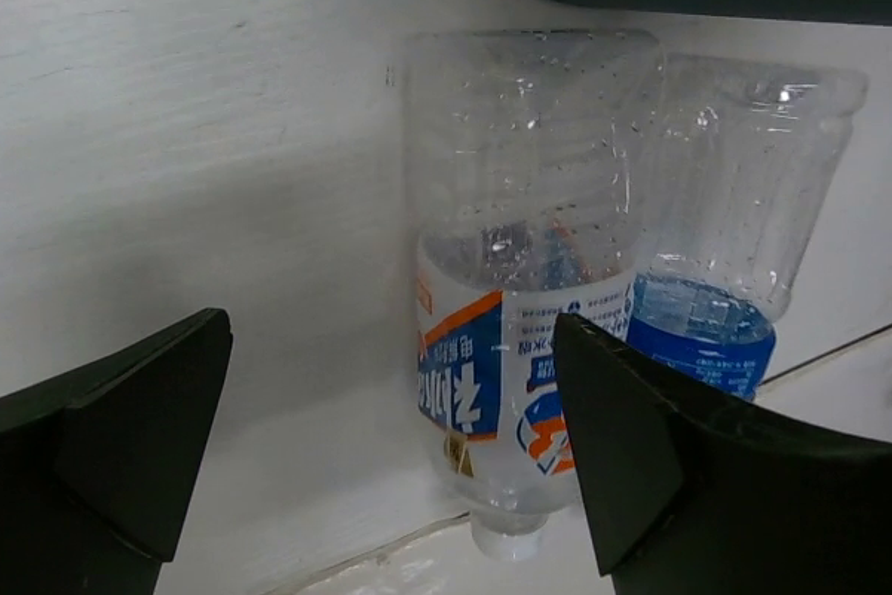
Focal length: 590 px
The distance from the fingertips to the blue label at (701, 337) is 5.1 inches.
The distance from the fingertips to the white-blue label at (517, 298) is 1.6 inches.
